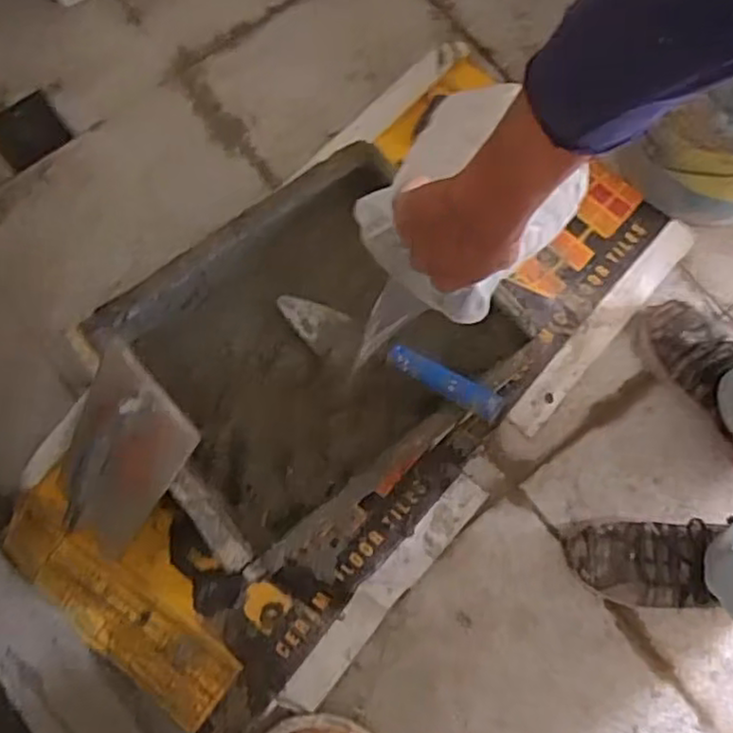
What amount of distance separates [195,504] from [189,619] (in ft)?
0.63

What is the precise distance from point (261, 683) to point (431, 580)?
24.3cm

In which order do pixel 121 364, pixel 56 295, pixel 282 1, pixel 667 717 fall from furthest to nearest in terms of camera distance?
pixel 282 1 > pixel 56 295 > pixel 667 717 > pixel 121 364

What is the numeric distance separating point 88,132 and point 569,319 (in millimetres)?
763

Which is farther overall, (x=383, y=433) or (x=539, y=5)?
(x=539, y=5)

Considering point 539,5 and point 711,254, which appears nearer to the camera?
point 711,254

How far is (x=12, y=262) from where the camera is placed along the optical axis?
0.97 meters

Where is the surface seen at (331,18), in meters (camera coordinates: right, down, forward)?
(-0.055, -0.553, 1.091)

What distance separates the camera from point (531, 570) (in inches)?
35.30

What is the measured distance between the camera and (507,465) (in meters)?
0.92

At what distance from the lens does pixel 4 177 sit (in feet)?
3.35

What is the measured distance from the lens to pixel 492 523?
907mm

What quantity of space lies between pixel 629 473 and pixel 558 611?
0.21 meters

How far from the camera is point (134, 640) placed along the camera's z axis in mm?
846

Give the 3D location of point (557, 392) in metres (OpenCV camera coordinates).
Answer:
(0.262, 0.036, 0.944)

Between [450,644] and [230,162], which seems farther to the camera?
[230,162]

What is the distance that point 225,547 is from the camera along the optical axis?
2.479 ft

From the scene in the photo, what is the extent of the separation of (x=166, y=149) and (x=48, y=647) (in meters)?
0.70

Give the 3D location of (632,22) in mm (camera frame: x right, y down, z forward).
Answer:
(123, -160, 318)

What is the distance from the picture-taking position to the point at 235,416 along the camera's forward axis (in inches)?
35.45

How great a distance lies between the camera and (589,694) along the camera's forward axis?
2.826 ft

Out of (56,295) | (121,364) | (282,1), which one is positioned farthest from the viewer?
(282,1)

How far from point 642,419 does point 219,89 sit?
787mm
